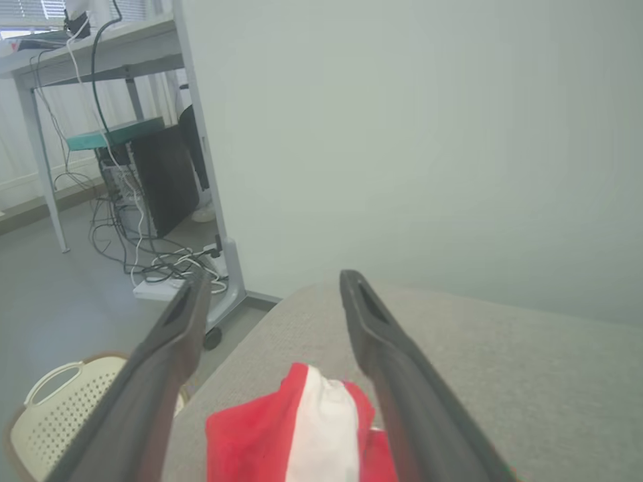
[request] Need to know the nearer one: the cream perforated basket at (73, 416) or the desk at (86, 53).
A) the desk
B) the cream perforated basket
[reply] B)
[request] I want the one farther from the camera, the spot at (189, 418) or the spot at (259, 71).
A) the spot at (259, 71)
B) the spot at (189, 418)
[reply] A)
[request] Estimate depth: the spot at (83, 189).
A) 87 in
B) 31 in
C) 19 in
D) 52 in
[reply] A)
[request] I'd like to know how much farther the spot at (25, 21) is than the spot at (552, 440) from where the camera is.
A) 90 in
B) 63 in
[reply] B)
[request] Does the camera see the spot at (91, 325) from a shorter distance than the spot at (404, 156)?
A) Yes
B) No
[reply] B)
